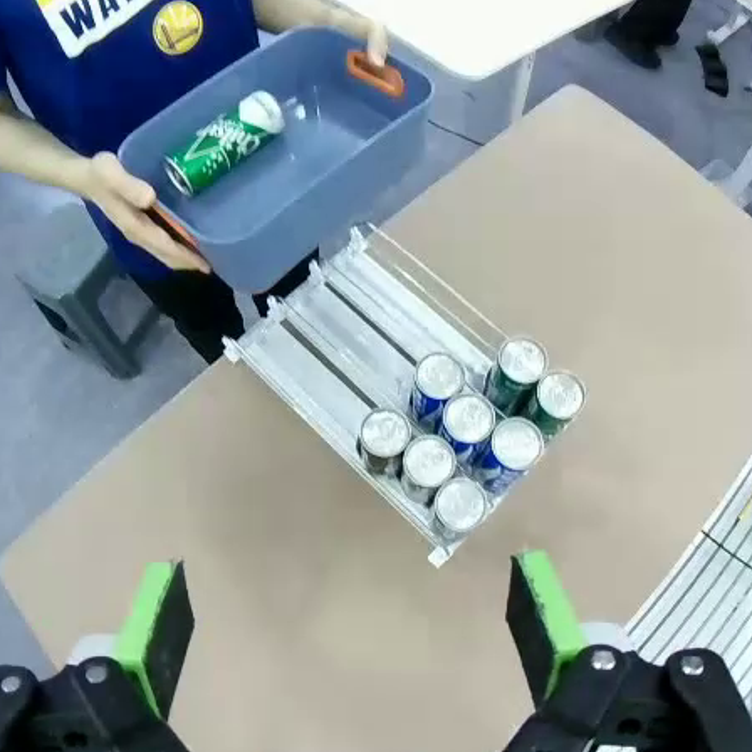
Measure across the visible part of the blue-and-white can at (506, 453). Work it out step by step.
True span ~ 4.8 cm
Edge pixels: (490, 437), (525, 471)
Span in the image = sqrt((525 - 490)**2 + (471 - 437)**2) = 49 px
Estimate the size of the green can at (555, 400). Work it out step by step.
True span ~ 6.4 cm
Edge pixels: (534, 422), (578, 378)
Span in the image = sqrt((578 - 534)**2 + (422 - 378)**2) = 62 px
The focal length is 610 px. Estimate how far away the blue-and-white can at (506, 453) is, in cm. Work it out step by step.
Depth = focal length * true span / span in the image = 610 * 4.8 / 49 = 59.8 cm
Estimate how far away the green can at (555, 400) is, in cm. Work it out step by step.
Depth = focal length * true span / span in the image = 610 * 6.4 / 62 = 63.0 cm
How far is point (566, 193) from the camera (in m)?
0.84
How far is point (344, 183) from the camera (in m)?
0.53
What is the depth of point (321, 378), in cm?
75.7
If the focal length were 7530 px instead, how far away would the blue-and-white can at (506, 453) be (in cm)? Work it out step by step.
Depth = focal length * true span / span in the image = 7530 * 4.8 / 49 = 737.6 cm
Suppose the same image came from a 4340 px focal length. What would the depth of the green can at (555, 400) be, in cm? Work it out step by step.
Depth = focal length * true span / span in the image = 4340 * 6.4 / 62 = 448.0 cm
